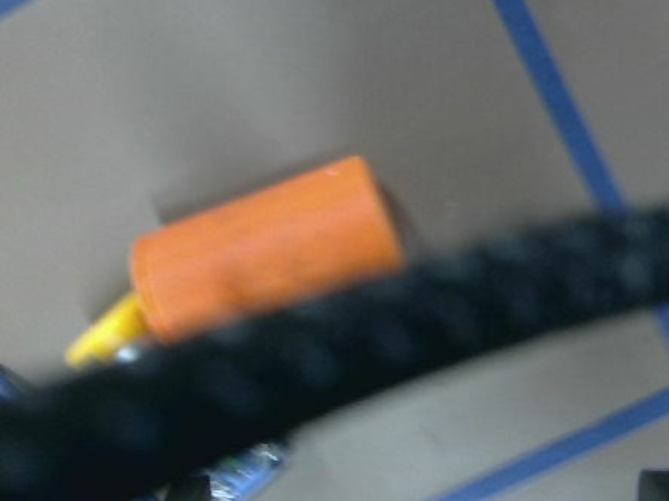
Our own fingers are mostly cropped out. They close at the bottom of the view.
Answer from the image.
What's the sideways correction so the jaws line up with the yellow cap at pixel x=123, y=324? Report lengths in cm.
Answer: 9.2cm to the left, approximately.
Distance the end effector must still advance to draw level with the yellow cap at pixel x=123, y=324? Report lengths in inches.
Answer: 2.8in.
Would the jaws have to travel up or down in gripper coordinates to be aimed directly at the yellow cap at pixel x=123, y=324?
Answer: Go up.
